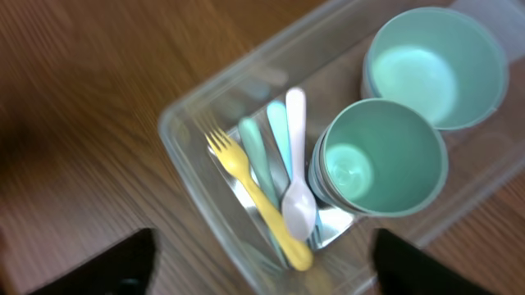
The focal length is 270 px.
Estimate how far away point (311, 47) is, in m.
0.26
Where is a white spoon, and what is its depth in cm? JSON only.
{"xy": [299, 207], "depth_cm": 25.7}
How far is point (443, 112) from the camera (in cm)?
27.2
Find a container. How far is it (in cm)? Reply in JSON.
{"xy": [314, 37], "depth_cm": 24.0}
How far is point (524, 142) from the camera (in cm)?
28.6
